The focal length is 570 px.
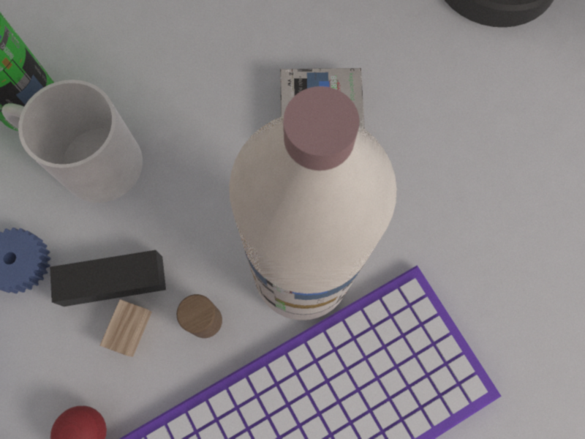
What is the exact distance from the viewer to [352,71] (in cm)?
54.9

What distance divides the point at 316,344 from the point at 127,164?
23.1cm

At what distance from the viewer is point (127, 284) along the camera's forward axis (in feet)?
1.609

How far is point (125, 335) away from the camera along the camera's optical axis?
0.486m

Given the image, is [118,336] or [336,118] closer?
[336,118]

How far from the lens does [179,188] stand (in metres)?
0.545

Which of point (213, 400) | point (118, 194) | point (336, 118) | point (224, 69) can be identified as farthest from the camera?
point (224, 69)

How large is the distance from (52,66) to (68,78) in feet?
0.073

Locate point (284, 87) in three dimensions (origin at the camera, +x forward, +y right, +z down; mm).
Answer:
(544, -8, -126)

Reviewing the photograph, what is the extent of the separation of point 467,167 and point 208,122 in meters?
0.257

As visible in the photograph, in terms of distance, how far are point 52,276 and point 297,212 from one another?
316 mm

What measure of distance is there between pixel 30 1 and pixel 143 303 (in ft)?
1.142

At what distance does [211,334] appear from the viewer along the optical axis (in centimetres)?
49.4

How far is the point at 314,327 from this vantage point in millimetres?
495

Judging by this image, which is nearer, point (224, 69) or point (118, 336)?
point (118, 336)

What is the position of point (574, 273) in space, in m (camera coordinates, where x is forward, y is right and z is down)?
(0.525, 0.259, 0.049)

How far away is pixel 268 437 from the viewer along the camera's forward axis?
467 mm

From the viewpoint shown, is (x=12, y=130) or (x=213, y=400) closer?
(x=213, y=400)

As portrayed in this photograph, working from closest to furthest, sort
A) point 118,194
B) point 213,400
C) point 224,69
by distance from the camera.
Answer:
1. point 213,400
2. point 118,194
3. point 224,69

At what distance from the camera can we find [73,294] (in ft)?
1.600

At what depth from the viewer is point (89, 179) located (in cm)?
48.4

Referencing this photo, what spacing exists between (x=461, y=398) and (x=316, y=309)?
0.150m

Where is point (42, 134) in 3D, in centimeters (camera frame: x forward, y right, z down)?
(50.1, -21.9, -7.5)
